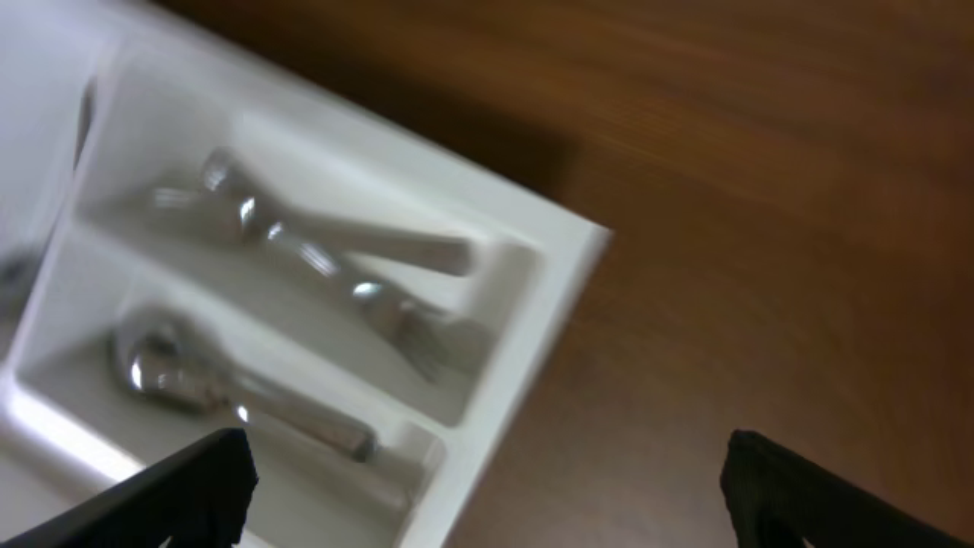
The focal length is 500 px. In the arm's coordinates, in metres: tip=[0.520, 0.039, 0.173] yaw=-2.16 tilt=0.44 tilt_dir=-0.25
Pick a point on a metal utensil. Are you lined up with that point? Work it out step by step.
Metal utensil: at (171, 366)
Spot straight below the gripper: (528, 344)
Error right in the image ≈ -0.221 m
Error up in the image ≈ -0.029 m
Image right, in the arm's axes = (cos(yaw), sin(yaw)) = (cos(-2.16), sin(-2.16)) = (-0.556, -0.831)
Image up, in the arm's axes = (-sin(yaw), cos(yaw)) = (0.831, -0.556)
Move = error right * image right + error up * image up = -0.221 * (-0.556, -0.831) + (-0.029) * (0.831, -0.556) = (0.099, 0.200) m
New position = tip + move = (0.520, 0.039) + (0.099, 0.200) = (0.619, 0.239) m
Distance to move = sqrt(0.099^2 + 0.200^2) = 0.223 m
Lined up (within 0.02 m)? 0.223 >= 0.02, so no
